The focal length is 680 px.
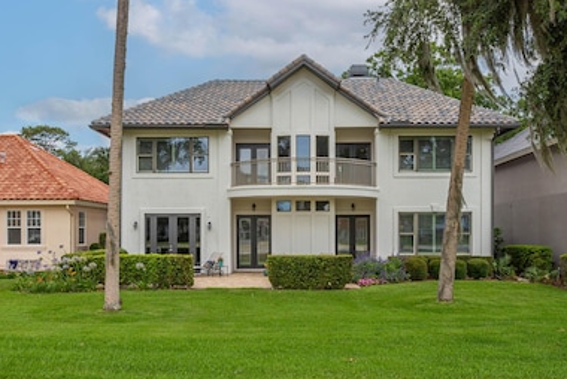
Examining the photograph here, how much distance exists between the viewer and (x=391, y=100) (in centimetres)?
2501

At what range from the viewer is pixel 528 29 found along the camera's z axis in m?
10.6

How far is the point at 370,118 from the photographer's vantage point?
23120mm

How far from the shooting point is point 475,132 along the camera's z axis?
23.1 m

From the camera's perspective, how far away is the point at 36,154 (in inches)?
1115

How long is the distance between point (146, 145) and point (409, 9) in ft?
45.5

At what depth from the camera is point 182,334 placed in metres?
10.5

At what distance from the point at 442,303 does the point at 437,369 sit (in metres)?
6.20

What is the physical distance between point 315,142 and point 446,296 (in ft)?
32.5

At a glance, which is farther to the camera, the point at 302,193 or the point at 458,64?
the point at 302,193

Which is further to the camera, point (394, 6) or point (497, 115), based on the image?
point (497, 115)

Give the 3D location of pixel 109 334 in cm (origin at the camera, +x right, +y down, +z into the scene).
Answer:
(-263, 220, 1043)

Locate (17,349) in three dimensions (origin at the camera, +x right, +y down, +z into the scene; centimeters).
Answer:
(-356, 214, 922)

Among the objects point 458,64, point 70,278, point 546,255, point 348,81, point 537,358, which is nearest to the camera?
point 537,358

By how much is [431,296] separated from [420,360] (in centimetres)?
770

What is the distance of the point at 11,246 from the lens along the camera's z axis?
25147mm

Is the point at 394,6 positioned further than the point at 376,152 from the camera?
No

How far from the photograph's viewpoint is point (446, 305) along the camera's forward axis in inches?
555

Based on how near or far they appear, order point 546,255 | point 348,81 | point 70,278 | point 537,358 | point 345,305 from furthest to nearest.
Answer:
point 348,81 → point 546,255 → point 70,278 → point 345,305 → point 537,358

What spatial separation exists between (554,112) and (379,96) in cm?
1505

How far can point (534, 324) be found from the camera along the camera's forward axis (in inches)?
454

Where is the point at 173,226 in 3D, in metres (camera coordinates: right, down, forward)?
(-3.78, 1.25, 23.48)

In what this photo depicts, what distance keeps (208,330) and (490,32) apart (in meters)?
6.58
